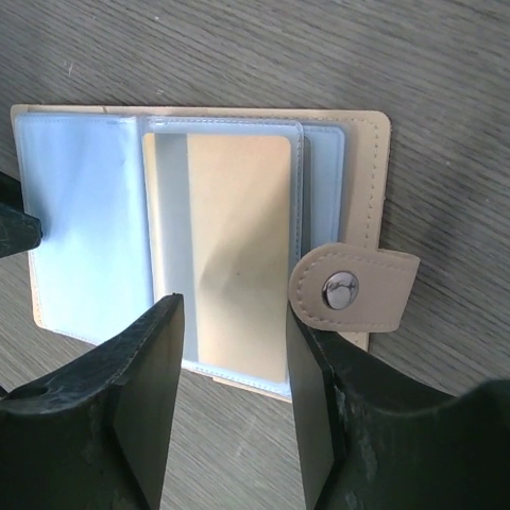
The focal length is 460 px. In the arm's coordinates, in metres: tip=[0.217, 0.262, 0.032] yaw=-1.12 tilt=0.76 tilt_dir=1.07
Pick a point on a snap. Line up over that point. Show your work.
Snap: pixel (340, 289)
Spot straight below the gripper: (249, 295)
Error right in the image ≈ 0.036 m
Error up in the image ≈ 0.014 m
Image right, in the arm's axes = (cos(yaw), sin(yaw)) = (cos(-1.12), sin(-1.12)) = (0.436, -0.900)
Image up, in the arm's axes = (-sin(yaw), cos(yaw)) = (0.900, 0.436)
Move = error right × image right + error up × image up = 0.036 × (0.436, -0.900) + 0.014 × (0.900, 0.436) = (0.028, -0.026) m
Target = tip + move = (0.217, 0.262) + (0.028, -0.026) = (0.245, 0.236) m
Distance to move = √(0.028² + (-0.026)²) = 0.038 m
Lined up to begin with (within 0.02 m)? 0.038 ≥ 0.02, so no
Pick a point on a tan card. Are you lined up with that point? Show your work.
Tan card: pixel (232, 213)
Spot straight below the gripper: (249, 295)
Error right in the image ≈ -0.006 m
Error up in the image ≈ 0.029 m
Image right, in the arm's axes = (cos(yaw), sin(yaw)) = (cos(-1.12), sin(-1.12)) = (0.436, -0.900)
Image up, in the arm's axes = (-sin(yaw), cos(yaw)) = (0.900, 0.436)
Move = error right × image right + error up × image up = -0.006 × (0.436, -0.900) + 0.029 × (0.900, 0.436) = (0.023, 0.018) m
Target = tip + move = (0.217, 0.262) + (0.023, 0.018) = (0.240, 0.280) m
Distance to move = √(0.023² + 0.018²) = 0.029 m
Lined up (within 0.02 m)? 0.029 ≥ 0.02, so no
